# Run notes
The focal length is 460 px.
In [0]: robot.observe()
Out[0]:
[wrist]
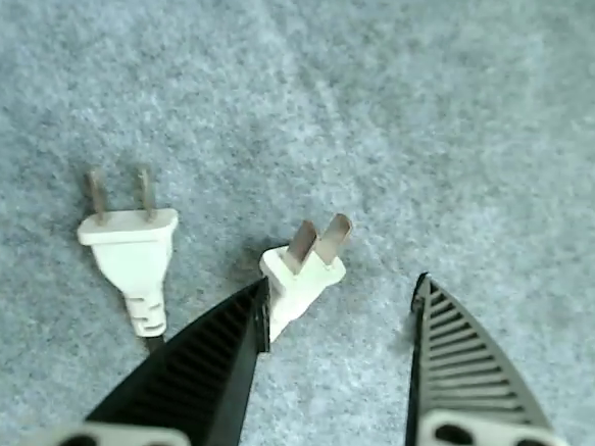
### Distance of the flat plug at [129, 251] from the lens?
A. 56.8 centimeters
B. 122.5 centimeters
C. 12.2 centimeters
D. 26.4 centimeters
C

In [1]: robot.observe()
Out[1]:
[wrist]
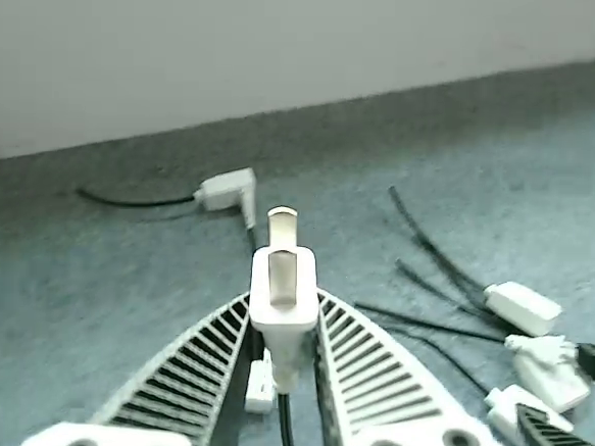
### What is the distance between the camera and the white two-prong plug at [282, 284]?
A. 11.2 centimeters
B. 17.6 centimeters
A

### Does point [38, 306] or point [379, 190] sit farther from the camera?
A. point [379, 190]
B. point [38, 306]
A

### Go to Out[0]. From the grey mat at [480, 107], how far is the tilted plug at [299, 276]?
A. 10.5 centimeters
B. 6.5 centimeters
B

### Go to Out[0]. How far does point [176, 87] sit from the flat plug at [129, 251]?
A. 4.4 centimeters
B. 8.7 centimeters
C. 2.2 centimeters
A

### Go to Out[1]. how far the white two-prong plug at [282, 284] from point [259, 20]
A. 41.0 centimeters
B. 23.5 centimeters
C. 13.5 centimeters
A

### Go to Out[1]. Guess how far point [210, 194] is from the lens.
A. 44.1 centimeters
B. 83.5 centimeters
A

